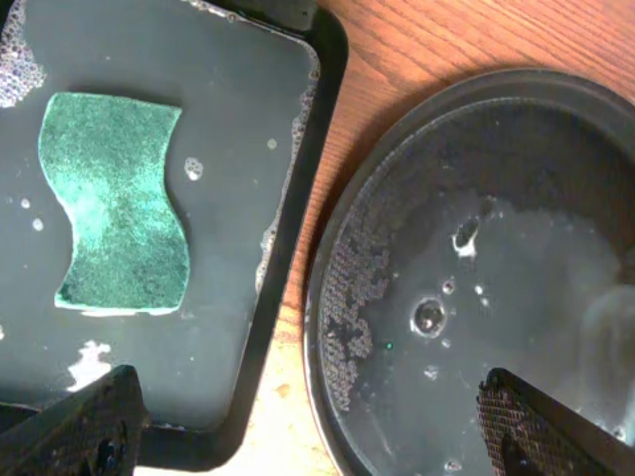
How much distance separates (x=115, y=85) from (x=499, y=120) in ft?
0.853

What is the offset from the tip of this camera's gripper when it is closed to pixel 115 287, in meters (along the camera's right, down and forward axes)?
(-0.105, -0.007, 0.132)

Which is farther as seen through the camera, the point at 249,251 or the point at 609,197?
the point at 609,197

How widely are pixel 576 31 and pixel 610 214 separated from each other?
0.150 metres

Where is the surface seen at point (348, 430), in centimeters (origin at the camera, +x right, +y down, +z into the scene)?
(2.1, 13.3, 29.6)

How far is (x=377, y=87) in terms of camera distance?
295 millimetres

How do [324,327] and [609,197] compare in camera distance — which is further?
[609,197]

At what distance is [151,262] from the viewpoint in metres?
0.232

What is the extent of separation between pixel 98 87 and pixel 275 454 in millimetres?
254

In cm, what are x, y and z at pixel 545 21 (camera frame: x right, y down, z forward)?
(17.6, -16.7, 33.2)

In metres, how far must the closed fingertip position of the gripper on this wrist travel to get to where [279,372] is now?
0.200

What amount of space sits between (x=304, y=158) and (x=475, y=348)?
0.191m

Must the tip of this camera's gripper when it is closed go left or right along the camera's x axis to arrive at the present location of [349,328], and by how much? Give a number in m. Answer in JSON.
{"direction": "right", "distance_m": 0.024}

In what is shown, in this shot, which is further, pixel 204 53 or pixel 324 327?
pixel 324 327

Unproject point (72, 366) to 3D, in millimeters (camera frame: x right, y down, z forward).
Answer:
(-142, 75, 245)

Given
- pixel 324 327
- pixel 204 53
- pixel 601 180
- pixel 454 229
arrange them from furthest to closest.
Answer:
pixel 601 180, pixel 454 229, pixel 324 327, pixel 204 53

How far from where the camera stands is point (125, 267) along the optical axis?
0.748 feet

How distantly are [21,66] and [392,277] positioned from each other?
0.835ft

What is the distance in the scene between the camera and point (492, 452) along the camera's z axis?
0.091 metres

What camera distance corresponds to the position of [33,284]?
0.777ft

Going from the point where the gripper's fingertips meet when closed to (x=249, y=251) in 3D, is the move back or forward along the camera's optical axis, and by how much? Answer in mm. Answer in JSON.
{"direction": "forward", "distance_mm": 175}

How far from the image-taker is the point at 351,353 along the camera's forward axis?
294mm

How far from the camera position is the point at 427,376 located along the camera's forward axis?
0.313m

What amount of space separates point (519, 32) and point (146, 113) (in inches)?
10.93

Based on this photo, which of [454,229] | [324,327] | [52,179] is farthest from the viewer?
[454,229]

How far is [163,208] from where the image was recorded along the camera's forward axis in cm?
23.9

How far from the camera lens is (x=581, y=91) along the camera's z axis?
0.325 m
